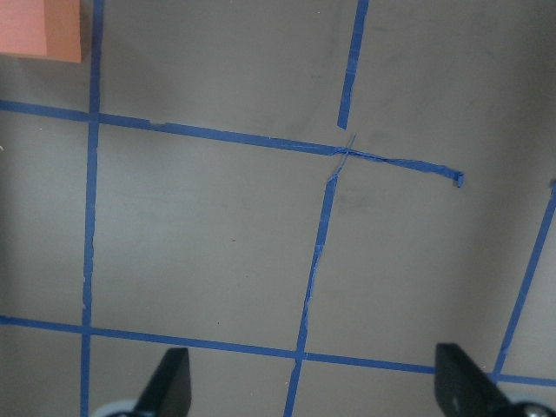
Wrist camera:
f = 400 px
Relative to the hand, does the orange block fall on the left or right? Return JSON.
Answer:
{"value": "left"}
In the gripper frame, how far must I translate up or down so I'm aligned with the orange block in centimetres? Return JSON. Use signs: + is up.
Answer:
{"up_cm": 18.6}
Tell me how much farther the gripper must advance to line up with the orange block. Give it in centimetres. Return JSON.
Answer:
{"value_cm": 18.0}
